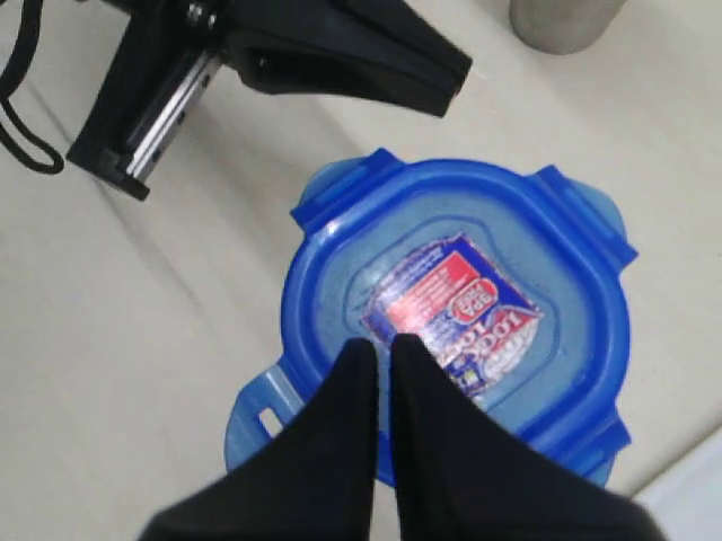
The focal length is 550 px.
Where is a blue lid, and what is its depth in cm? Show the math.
Pixel: (530, 259)
Opposite edges: (281, 308), (629, 341)
Apparent span = sqrt((629 - 281)^2 + (341 - 308)^2) = 350 px
Real span: about 8.4 cm
Depth = focal length * real span / apparent span = 550 * 8.4 / 350 = 13.2 cm
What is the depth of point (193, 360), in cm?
31.0
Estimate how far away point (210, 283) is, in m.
0.32
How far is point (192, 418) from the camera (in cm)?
30.3
